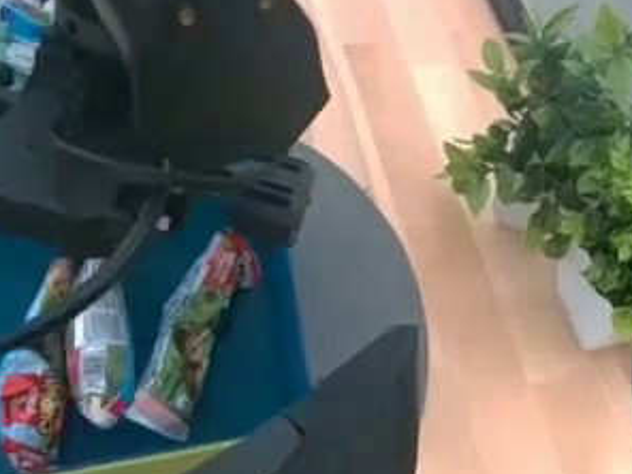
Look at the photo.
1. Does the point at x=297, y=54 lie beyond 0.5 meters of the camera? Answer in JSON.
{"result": false}
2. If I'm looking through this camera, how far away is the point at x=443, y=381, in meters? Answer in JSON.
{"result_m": 0.429}
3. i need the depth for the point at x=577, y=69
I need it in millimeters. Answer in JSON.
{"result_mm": 388}
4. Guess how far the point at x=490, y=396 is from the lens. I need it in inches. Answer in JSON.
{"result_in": 16.7}
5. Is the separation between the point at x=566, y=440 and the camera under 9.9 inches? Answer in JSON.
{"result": false}
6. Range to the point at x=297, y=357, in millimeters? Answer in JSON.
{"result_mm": 380}
